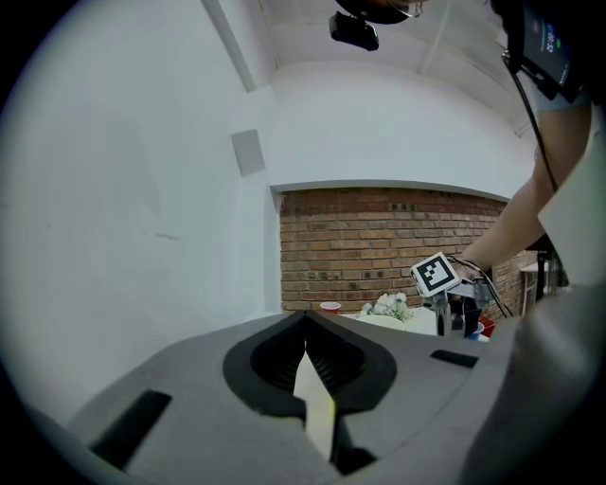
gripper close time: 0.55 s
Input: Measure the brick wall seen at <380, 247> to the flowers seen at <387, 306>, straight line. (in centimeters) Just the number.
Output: 42.3
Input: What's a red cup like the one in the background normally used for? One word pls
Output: Drinking
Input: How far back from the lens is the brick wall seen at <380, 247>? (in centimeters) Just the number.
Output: 78.4
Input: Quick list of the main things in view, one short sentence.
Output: There's a gray and black gripper, a white wall, a brick wall, a red cup, some flowers and a person's arm holding a device with a marker.
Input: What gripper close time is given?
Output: 0.55 s
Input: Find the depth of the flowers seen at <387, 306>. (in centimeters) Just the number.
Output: 44.2
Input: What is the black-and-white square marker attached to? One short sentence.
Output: The marker is on the device held in the person's hand.
